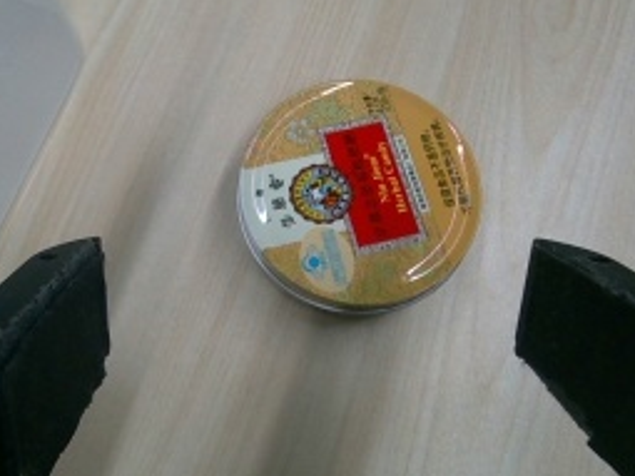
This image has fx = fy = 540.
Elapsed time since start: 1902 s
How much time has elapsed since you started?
1902 seconds have elapsed since the start.
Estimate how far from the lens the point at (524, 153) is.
Around 7.5 inches.
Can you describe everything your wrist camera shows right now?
A round, gold-coloured tin of herbal candy with a red panel and a white band on its lid lies on a pale wood-grain surface. Two dark gripper fingers come in from the left and right edges, open and not touching the tin. A plain grey area shows in the upper left corner.
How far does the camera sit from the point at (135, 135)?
About 7.2 inches.
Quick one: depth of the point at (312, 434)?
I'd estimate 6.3 inches.
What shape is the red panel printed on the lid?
Rectangular
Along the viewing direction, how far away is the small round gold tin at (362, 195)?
Estimated at 6.1 inches.
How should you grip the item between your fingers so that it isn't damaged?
Close both fingers evenly on its sides with gentle force, so the thin metal doesn't dent.
